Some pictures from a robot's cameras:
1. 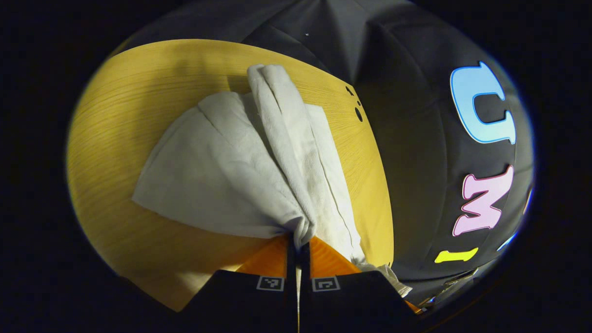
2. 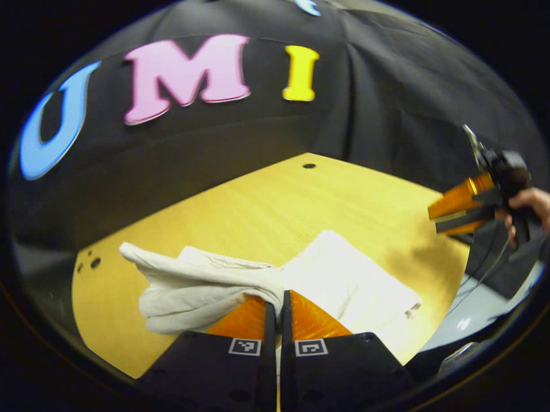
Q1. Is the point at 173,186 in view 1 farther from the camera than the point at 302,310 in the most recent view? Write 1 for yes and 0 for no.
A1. 0

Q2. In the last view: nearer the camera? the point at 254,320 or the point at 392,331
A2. point at 254,320

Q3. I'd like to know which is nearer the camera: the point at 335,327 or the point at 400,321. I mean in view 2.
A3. point at 335,327

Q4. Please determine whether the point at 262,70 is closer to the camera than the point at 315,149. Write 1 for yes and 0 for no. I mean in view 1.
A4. 1

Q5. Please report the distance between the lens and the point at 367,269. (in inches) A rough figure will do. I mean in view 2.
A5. 8

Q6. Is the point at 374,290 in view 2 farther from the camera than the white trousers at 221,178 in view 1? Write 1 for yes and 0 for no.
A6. 1

